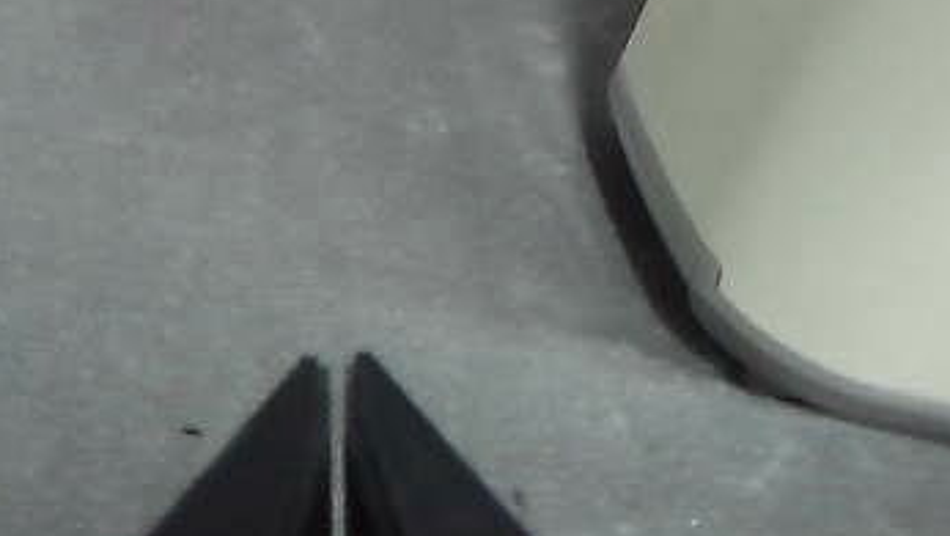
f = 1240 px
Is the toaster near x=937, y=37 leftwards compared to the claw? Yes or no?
No.

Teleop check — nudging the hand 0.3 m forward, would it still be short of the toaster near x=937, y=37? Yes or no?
No.

